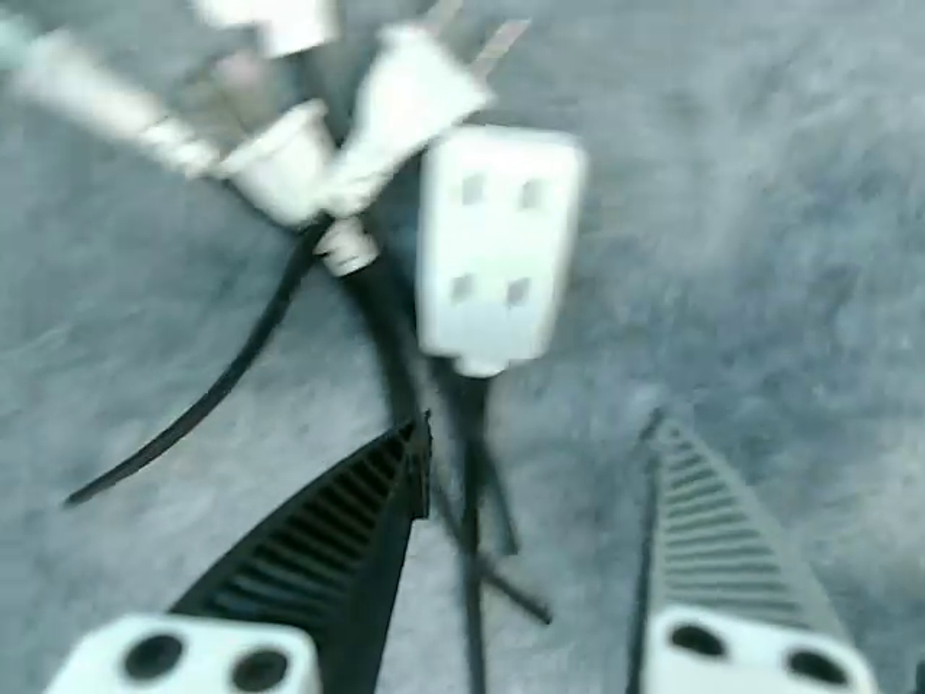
The actual length of the white outlet block near (502, 187) is close to 63 mm.
The white outlet block near (502, 187) is approximately 39 mm in width.
